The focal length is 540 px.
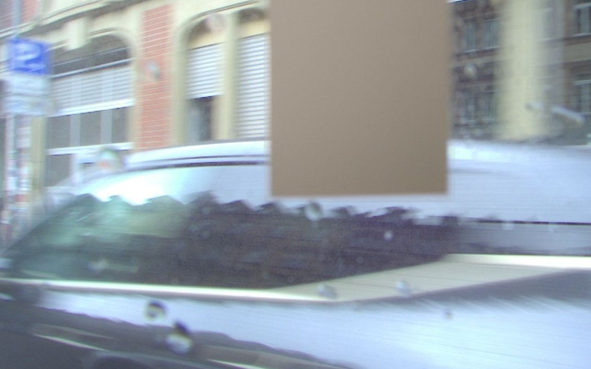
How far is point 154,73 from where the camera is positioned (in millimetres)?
8630

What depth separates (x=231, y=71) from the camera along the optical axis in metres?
7.57

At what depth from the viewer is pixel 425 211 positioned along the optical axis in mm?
1506

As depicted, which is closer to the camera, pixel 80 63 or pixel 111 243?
pixel 111 243

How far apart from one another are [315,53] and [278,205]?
510 cm

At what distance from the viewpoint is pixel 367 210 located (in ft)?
5.16

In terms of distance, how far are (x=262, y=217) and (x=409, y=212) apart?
1.73ft

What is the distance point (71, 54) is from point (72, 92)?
66cm

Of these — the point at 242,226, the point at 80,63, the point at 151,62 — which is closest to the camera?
the point at 242,226

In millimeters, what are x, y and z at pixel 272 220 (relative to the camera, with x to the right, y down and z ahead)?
(-73, 115, 1822)

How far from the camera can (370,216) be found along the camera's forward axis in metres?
1.62

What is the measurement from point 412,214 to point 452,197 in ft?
0.43

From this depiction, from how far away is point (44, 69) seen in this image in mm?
7290

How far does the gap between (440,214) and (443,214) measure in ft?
0.04

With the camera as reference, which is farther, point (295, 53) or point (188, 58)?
point (188, 58)

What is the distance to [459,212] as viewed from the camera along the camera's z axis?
148 centimetres

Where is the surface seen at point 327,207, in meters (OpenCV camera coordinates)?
(0.10, 0.07, 1.69)

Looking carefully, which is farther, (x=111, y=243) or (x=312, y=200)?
(x=111, y=243)

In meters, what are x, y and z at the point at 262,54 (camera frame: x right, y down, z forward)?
(-0.42, -1.68, 7.46)

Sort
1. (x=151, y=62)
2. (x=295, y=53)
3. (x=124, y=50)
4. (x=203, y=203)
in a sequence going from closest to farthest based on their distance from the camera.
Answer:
(x=203, y=203)
(x=295, y=53)
(x=151, y=62)
(x=124, y=50)

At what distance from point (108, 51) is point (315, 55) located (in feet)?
15.4

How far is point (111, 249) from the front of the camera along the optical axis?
11.4ft

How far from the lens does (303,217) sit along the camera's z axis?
5.63ft
